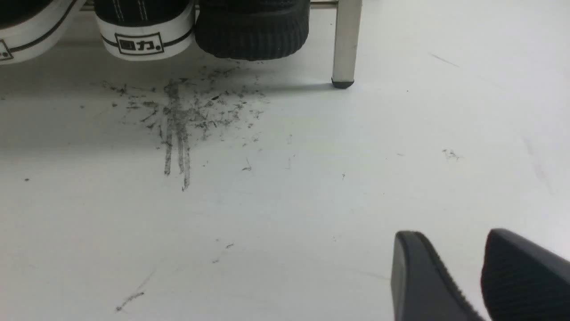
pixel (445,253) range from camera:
24.8 centimetres.
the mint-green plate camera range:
Not in the image.
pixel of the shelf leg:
(345,45)
